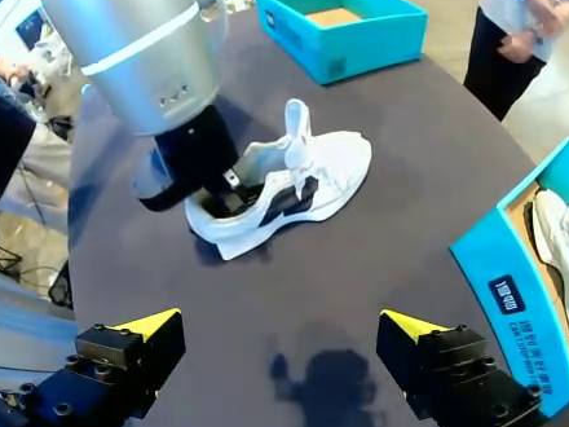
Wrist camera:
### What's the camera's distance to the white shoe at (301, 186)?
Around 0.355 meters.

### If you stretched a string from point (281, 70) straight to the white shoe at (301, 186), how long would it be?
Somewhere around 0.376 meters.

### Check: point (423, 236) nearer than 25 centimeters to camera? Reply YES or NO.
NO

